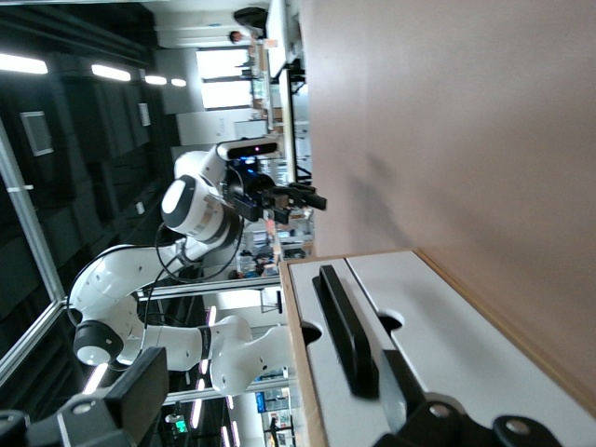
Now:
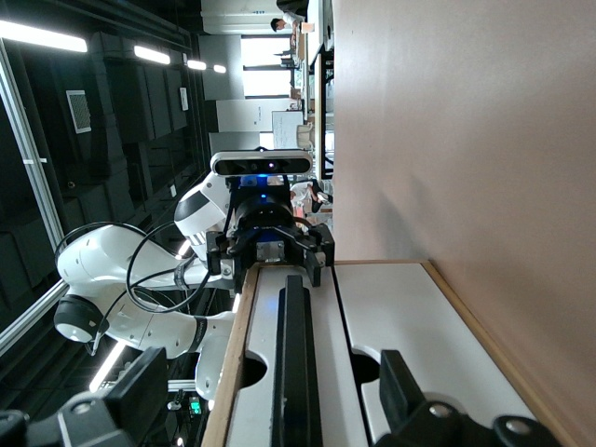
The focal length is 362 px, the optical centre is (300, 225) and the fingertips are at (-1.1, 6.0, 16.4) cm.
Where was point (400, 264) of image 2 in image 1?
[394, 253]
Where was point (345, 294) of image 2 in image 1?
[361, 277]
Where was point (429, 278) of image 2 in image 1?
[422, 262]
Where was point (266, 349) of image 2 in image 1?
[317, 318]
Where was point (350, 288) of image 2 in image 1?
[363, 272]
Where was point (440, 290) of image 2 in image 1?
[433, 270]
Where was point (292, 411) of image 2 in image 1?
[360, 343]
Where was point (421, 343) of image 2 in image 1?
[427, 307]
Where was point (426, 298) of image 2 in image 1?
[422, 275]
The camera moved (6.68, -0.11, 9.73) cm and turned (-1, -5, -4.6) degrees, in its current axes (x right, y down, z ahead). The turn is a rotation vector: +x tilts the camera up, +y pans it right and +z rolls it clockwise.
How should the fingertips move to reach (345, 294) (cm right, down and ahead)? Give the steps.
In image 1: (361, 277)
Lens distortion: small
Without the rotation = (361, 277) rotated by (1, 5, 4.6) degrees = (390, 278)
Shift in x = 390 - 345 = 45 px
Pixels from centre = 390 - 300 = 90 px
Depth = (focal length * move right - pixels from centre * move ahead) / shift = (362 * 6.68 - 90 * 9.73) / 45 = (2418.16 - 875.7) / 45 = 1542.46 / 45 = 34.3 cm
Right of the camera = (x - centre x) * depth / focal length = (345 - 300) * 34.3 / 362 = 4.3 cm
Down from the camera = (y - centre y) * depth / focal length = (294 - 225) * 34.3 / 362 = 6.5 cm
Offset = (right, down, depth) - fingertips = (4.3, 6.5, 34.3) - (-1.1, 6.0, 16.4) = (5.4, 0.5, 17.9) cm
Would closing now pinch that exact spot? no
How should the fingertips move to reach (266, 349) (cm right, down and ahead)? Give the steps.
In image 1: (317, 318)
Lens distortion: small
Without the rotation = (317, 318) rotated by (1, 5, 4.6) degrees = (341, 314)
Shift in x = 341 - 266 = 75 px
Pixels from centre = 341 - 300 = 41 px
Depth = (focal length * move right - pixels from centre * move ahead) / shift = (362 * 6.68 - 41 * 9.73) / 75 = (2418.16 - 398.93) / 75 = 2019.23 / 75 = 26.9 cm
Right of the camera = (x - centre x) * depth / focal length = (266 - 300) * 26.9 / 362 = -2.5 cm
Down from the camera = (y - centre y) * depth / focal length = (349 - 225) * 26.9 / 362 = 9.2 cm
Offset = (right, down, depth) - fingertips = (-2.5, 9.2, 26.9) - (-1.1, 6.0, 16.4) = (-1.4, 3.2, 10.5) cm
Would closing now pinch that exact spot? no
